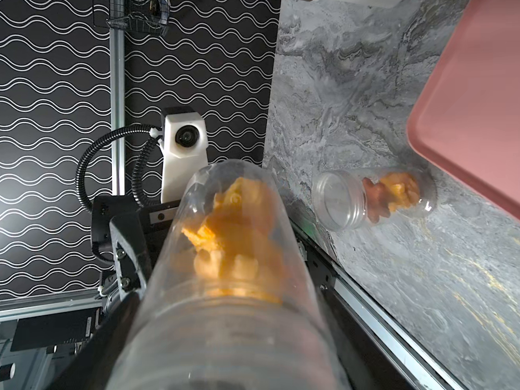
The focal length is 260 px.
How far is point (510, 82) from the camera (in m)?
0.244
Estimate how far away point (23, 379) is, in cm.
313.0
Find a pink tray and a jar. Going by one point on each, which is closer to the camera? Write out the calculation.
Pink tray: pixel (512, 122), depth ≈ 24.1 cm
Jar: pixel (358, 197), depth ≈ 27.8 cm
Depths: 24.1 < 27.8
Closer to the camera: pink tray
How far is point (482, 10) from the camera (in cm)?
26.3
